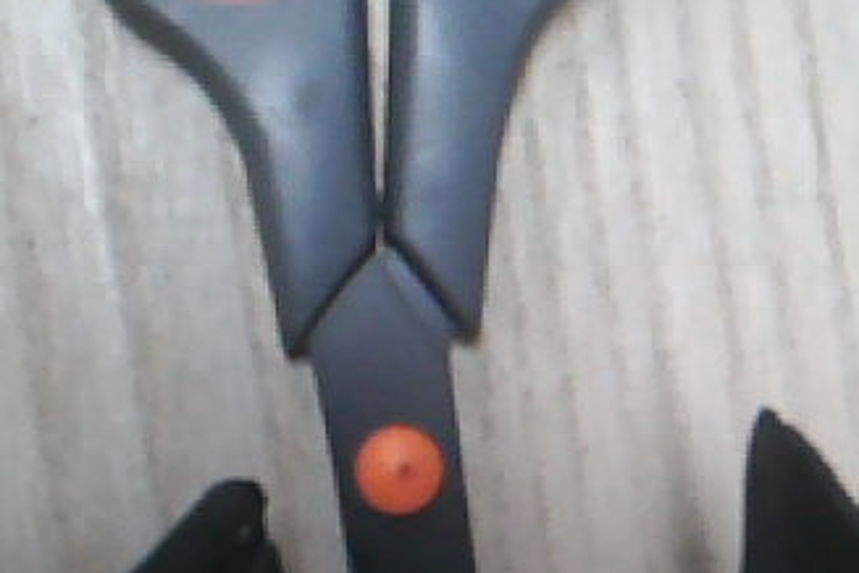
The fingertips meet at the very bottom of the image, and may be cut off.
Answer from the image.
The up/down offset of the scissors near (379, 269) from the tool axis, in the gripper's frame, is 0.5 inches up.
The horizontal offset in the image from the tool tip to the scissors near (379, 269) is 0.7 inches left.
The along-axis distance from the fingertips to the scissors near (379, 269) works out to 1.5 inches.
